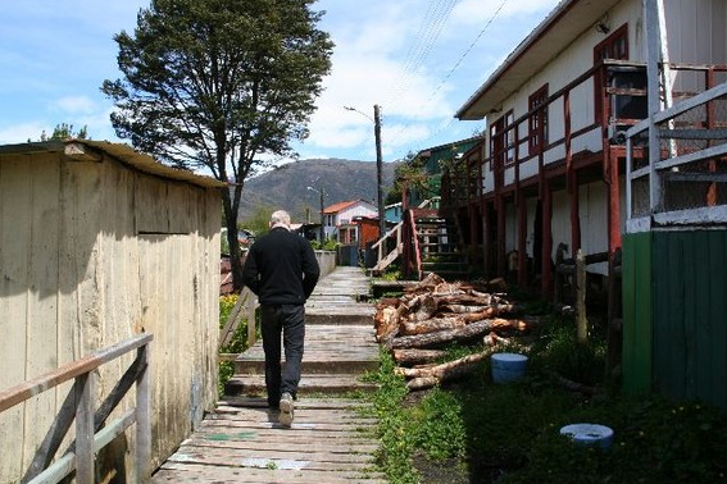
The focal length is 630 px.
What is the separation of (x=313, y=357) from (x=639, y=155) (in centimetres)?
491

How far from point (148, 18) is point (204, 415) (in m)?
22.2

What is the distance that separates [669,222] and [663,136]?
2.85 ft

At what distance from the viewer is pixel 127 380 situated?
14.4ft

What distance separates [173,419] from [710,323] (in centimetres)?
443

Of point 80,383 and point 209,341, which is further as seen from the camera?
point 209,341

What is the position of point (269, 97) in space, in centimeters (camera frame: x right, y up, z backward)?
(-384, 592, -2580)

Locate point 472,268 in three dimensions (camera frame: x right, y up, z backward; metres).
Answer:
(2.62, -0.63, -15.12)

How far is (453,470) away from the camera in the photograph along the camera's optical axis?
5126 mm

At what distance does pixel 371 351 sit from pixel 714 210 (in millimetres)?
4698

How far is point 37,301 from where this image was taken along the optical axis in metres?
4.10

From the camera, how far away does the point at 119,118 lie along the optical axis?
2546cm

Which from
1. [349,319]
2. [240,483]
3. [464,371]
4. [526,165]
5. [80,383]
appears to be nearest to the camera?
[80,383]

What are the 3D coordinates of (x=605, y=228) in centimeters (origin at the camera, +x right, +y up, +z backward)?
(421, 23, -1097)

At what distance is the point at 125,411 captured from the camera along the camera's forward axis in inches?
176

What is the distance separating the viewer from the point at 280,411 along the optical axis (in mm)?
6116

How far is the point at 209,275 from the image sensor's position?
6.63m

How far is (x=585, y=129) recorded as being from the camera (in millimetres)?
9109

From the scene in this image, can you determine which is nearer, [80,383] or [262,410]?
[80,383]

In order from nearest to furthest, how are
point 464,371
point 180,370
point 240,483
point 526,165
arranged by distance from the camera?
point 240,483
point 180,370
point 464,371
point 526,165

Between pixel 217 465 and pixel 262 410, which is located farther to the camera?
pixel 262 410

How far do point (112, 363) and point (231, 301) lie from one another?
12271 millimetres

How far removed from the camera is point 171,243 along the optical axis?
5455 mm
